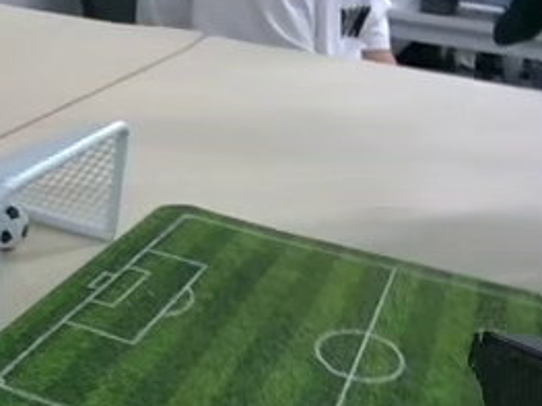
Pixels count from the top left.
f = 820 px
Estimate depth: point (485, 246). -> 16 inches
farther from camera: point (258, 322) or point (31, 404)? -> Point (258, 322)
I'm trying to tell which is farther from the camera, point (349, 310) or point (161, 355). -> Point (349, 310)
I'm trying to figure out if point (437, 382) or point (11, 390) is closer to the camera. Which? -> Point (11, 390)
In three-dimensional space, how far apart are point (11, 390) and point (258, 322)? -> 4 inches
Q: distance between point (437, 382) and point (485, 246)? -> 6 inches
